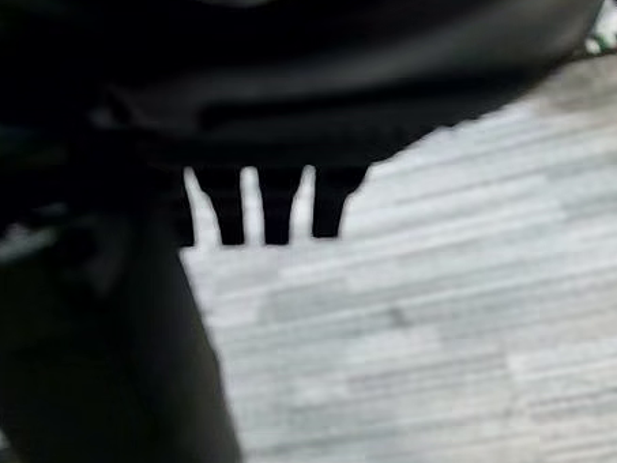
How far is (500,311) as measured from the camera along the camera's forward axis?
611 mm

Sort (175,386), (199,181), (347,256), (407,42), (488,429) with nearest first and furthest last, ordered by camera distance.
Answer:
(407,42), (175,386), (199,181), (488,429), (347,256)

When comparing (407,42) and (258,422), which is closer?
(407,42)

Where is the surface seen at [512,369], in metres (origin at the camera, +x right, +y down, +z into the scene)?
(0.275, 0.188, 0.570)

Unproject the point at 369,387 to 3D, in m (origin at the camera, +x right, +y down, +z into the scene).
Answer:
(0.086, 0.222, 0.581)

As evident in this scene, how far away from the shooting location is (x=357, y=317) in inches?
24.97

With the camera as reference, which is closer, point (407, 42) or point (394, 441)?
point (407, 42)

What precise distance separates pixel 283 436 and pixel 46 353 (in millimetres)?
576

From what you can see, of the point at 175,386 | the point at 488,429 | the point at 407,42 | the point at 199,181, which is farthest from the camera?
the point at 488,429

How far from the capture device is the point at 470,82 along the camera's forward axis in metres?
0.054

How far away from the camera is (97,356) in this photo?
60mm

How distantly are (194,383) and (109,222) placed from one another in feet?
0.114

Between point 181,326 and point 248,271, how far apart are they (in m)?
0.628

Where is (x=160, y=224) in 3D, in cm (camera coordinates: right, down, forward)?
(-2.5, -0.1, 6.6)

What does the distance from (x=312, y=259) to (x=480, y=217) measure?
0.279 meters

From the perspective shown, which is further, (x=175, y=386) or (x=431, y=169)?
(x=431, y=169)

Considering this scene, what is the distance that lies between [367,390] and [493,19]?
0.589 metres

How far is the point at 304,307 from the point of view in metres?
0.653

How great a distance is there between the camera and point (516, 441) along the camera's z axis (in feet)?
1.739

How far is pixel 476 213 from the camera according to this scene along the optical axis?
2.259ft

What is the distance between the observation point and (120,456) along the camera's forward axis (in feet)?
0.224

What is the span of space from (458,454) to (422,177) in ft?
1.404

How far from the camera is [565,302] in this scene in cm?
60.3
